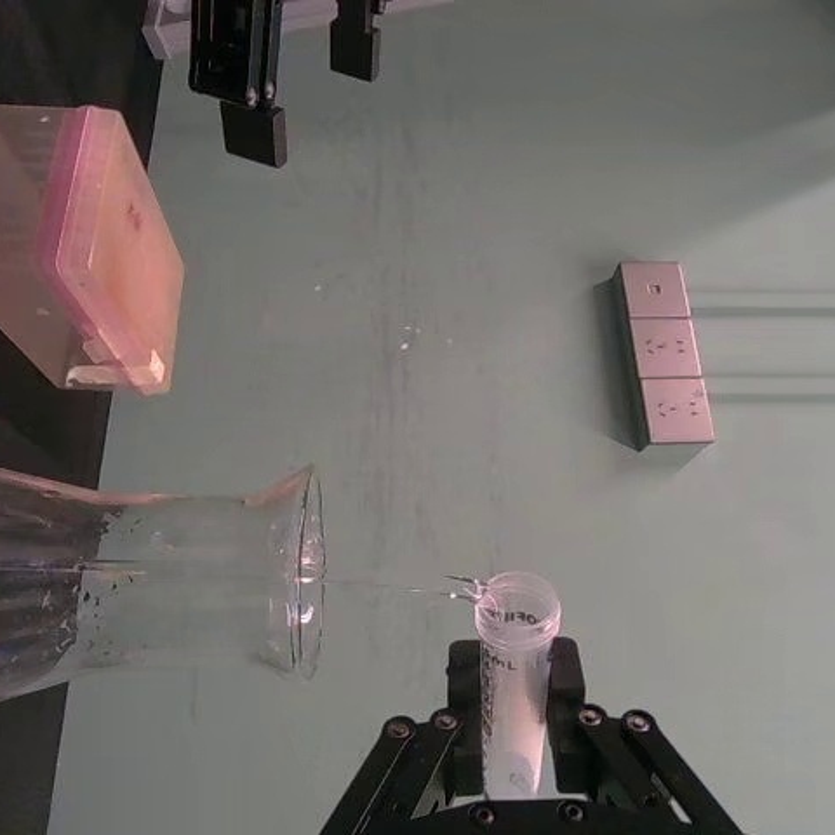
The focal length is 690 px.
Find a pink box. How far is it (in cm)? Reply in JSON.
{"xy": [54, 242], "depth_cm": 25.8}
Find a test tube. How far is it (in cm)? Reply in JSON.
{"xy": [519, 601], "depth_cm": 15.0}
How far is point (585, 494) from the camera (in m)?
0.815
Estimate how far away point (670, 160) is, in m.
1.015
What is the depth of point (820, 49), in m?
1.139
